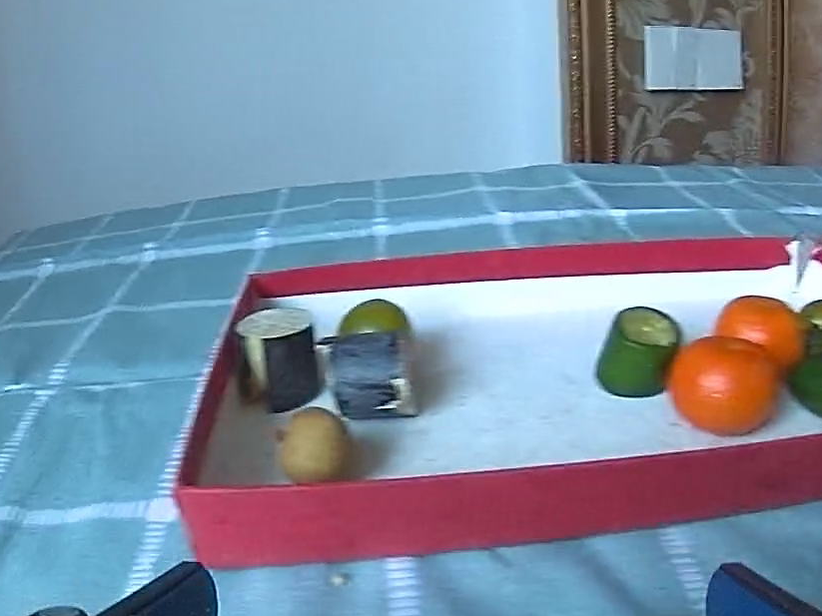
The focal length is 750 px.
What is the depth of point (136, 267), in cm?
50.5
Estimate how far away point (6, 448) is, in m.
0.29
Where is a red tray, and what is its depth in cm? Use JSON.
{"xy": [585, 500], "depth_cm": 22.4}
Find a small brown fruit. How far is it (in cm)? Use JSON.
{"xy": [313, 445], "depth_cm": 24.4}
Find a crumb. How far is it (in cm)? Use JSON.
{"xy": [341, 580], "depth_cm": 22.4}
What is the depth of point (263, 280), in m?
0.36
